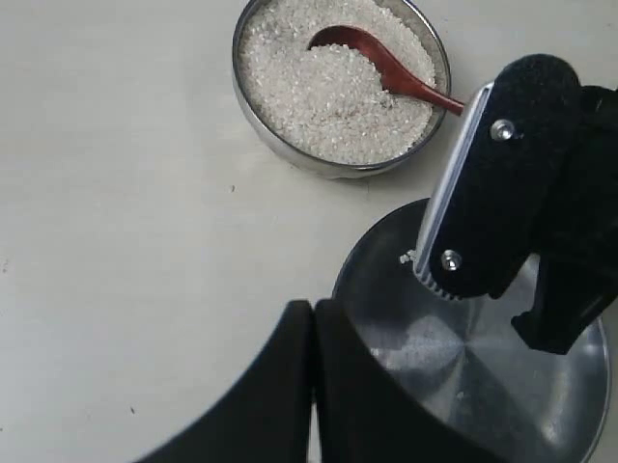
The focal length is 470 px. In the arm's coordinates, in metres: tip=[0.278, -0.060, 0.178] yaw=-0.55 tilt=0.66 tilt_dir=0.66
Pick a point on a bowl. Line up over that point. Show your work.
Bowl: at (291, 155)
Going straight down, the gripper lands at: (231, 334)
Offset right in the image ≈ 0.023 m
Offset up in the image ≈ 0.098 m
Image right, in the arm's axes = (cos(yaw), sin(yaw)) = (cos(-0.55), sin(-0.55)) = (0.853, -0.523)
Image up, in the arm's axes = (-sin(yaw), cos(yaw)) = (0.523, 0.853)
Move = offset right · image right + offset up · image up = 0.023 · (0.853, -0.523) + 0.098 · (0.523, 0.853) = (0.071, 0.072) m
Target = tip + move = (0.278, -0.060) + (0.071, 0.072) = (0.349, 0.012) m
Length of the move = √(0.071² + 0.072²) = 0.101 m
Already lined up (within 0.02 m)? 0.101 ≥ 0.02, so no
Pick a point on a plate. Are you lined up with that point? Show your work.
Plate: at (473, 395)
Going straight down, the gripper lands at: (231, 334)
Offset right in the image ≈ 0.159 m
Offset up in the image ≈ -0.039 m
Image right, in the arm's axes = (cos(yaw), sin(yaw)) = (cos(-0.55), sin(-0.55)) = (0.853, -0.523)
Image up, in the arm's axes = (-sin(yaw), cos(yaw)) = (0.523, 0.853)
Move = offset right · image right + offset up · image up = 0.159 · (0.853, -0.523) + (-0.039) · (0.523, 0.853) = (0.115, -0.116) m
Target = tip + move = (0.278, -0.060) + (0.115, -0.116) = (0.393, -0.176) m
Length of the move = √(0.115² + (-0.116)²) = 0.163 m
Lined up (within 0.02 m)? 0.163 ≥ 0.02, so no
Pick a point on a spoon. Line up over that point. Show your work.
Spoon: at (372, 53)
Going straight down, the gripper lands at: (231, 334)
Offset right in the image ≈ 0.076 m
Offset up in the image ≈ 0.174 m
Image right, in the arm's axes = (cos(yaw), sin(yaw)) = (cos(-0.55), sin(-0.55)) = (0.853, -0.523)
Image up, in the arm's axes = (-sin(yaw), cos(yaw)) = (0.523, 0.853)
Move = offset right · image right + offset up · image up = 0.076 · (0.853, -0.523) + 0.174 · (0.523, 0.853) = (0.156, 0.109) m
Target = tip + move = (0.278, -0.060) + (0.156, 0.109) = (0.434, 0.049) m
Length of the move = √(0.156² + 0.109²) = 0.190 m
Already lined up (within 0.02 m)? 0.190 ≥ 0.02, so no
